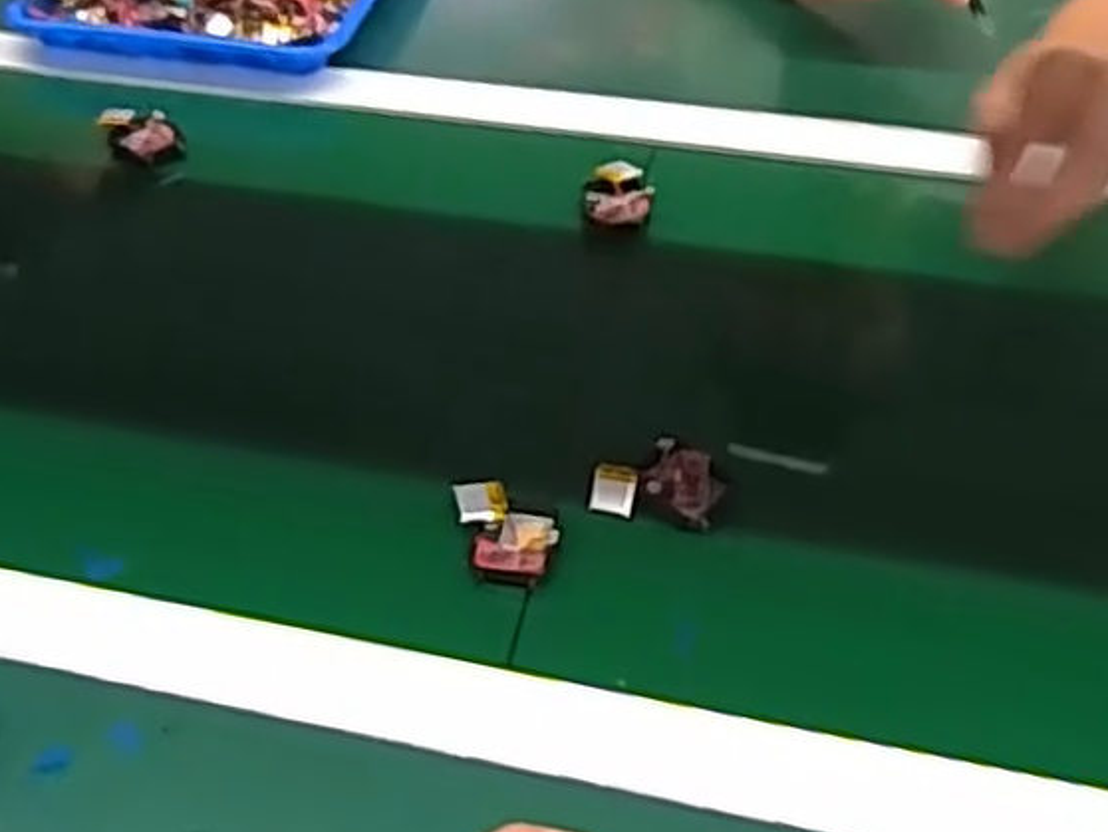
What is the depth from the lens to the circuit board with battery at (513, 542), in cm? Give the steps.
Opposite edges: (497, 482), (497, 584)
Real size across the line of sight ~ 4.5 cm
Apparent size = 584 - 482 = 102 px
Focal length ~ 1290 px
Depth = focal length * real size / apparent size = 1290 * 4.5 / 102 = 56.9 cm
